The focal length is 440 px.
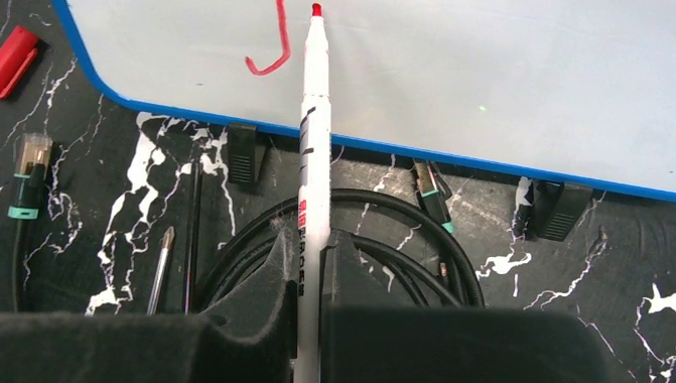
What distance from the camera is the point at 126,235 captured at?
0.228 m

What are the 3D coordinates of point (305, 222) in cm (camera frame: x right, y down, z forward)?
(-1.0, 0.9, 13.4)

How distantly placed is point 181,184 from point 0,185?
9.9 cm

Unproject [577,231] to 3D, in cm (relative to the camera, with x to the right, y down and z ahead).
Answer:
(12.2, 2.0, 22.0)

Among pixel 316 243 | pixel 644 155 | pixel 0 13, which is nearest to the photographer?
pixel 316 243

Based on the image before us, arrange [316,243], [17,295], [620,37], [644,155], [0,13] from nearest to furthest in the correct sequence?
[316,243]
[620,37]
[644,155]
[17,295]
[0,13]

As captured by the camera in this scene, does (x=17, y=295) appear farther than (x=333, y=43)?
Yes

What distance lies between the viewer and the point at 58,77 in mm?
238

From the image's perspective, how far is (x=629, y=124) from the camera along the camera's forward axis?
6.94 inches

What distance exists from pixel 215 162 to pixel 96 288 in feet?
0.294

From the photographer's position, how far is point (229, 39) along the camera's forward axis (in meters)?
0.172

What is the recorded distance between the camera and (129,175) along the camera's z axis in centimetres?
23.1

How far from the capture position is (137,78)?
191 mm

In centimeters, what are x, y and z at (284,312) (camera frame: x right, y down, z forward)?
(-1.0, 2.2, 7.9)

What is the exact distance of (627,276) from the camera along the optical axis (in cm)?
21.7

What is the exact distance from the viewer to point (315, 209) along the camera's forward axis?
133 mm

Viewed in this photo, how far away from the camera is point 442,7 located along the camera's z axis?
14.9 cm

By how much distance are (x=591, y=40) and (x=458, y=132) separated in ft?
0.196

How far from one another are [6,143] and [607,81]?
0.292 m

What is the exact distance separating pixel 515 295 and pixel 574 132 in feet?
0.282

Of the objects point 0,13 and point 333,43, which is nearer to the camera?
point 333,43

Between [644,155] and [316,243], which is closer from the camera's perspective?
[316,243]

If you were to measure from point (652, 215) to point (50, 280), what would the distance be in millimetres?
313
